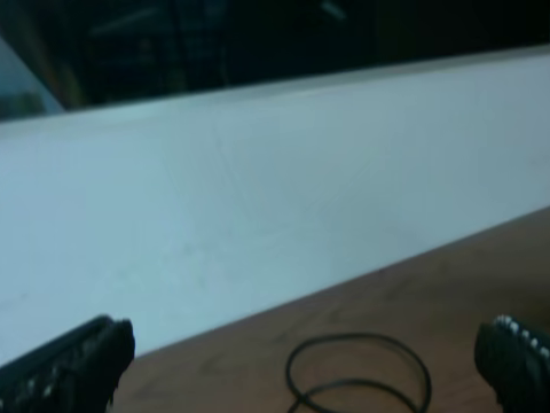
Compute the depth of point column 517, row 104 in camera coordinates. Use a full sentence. The estimated depth of point column 517, row 104 from the camera is 79 cm.
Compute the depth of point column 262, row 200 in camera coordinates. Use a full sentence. The estimated depth of point column 262, row 200 from the camera is 64 cm.
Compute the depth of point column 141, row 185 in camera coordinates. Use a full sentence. The estimated depth of point column 141, row 185 from the camera is 58 cm.
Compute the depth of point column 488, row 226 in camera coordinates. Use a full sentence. The estimated depth of point column 488, row 226 from the camera is 82 cm.
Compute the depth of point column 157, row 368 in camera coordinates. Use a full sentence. The estimated depth of point column 157, row 368 from the camera is 57 cm.
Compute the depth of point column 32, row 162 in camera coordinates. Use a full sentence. The estimated depth of point column 32, row 162 from the camera is 53 cm.
